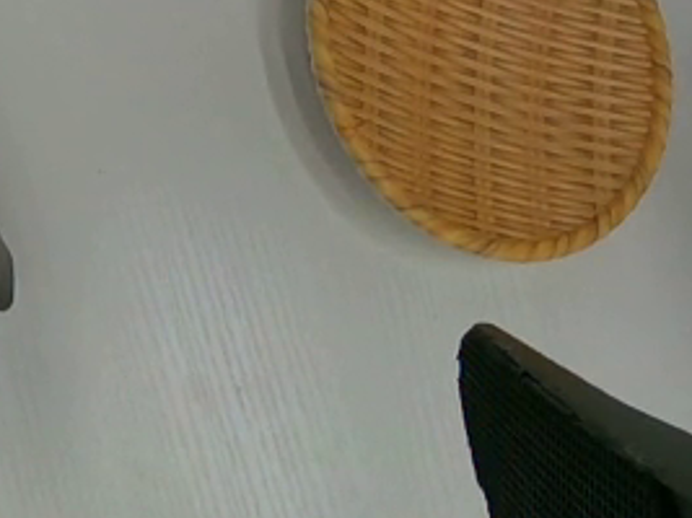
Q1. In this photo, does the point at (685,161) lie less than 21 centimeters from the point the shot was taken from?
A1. no

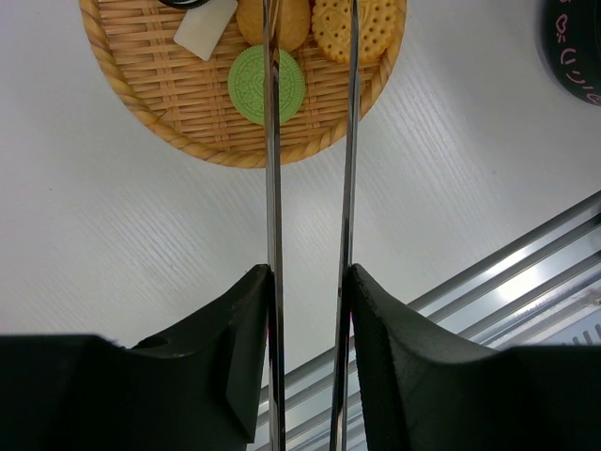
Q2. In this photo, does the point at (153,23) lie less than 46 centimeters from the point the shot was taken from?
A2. yes

